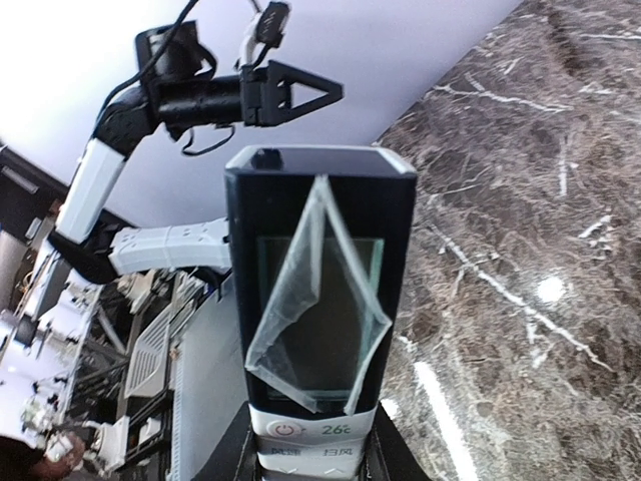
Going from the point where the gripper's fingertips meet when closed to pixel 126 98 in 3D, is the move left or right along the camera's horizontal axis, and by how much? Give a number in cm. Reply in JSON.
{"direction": "left", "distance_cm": 20.7}

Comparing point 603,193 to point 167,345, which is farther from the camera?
point 167,345

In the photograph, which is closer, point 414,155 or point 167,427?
point 414,155

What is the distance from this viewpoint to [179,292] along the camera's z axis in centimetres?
98.0

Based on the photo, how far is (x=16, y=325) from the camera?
2.311 meters

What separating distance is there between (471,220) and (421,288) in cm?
10.0

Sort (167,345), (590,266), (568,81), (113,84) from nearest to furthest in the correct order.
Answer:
(590,266), (568,81), (113,84), (167,345)

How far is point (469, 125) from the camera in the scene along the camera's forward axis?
45.0 centimetres

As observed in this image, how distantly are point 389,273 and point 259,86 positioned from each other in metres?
0.305

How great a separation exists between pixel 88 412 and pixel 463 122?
367.7 cm

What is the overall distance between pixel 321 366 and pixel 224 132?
607 millimetres

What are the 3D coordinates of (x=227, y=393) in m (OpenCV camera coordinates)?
(-0.150, 0.275, 0.568)

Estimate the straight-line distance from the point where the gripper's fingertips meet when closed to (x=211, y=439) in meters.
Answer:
0.562

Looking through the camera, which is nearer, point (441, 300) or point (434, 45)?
point (441, 300)

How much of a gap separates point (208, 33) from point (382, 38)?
302mm

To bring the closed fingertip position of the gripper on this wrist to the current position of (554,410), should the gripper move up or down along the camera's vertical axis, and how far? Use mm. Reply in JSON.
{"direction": "down", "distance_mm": 88}

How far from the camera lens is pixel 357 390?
0.066 meters

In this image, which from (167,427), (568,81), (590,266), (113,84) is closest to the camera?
(590,266)

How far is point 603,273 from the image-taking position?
22.9 centimetres

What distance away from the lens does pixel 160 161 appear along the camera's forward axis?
0.617m

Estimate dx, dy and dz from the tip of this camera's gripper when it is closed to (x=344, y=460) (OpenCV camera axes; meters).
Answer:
(0.008, 0.004, -0.018)

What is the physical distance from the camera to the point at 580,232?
0.263 m

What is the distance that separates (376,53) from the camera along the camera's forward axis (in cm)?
54.7

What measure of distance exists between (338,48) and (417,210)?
32.1 centimetres

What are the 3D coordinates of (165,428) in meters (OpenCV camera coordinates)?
(-0.341, 0.439, 0.675)

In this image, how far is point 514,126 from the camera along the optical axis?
382 mm

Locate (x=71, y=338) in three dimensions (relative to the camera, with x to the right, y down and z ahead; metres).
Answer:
(-2.356, 0.955, 2.724)
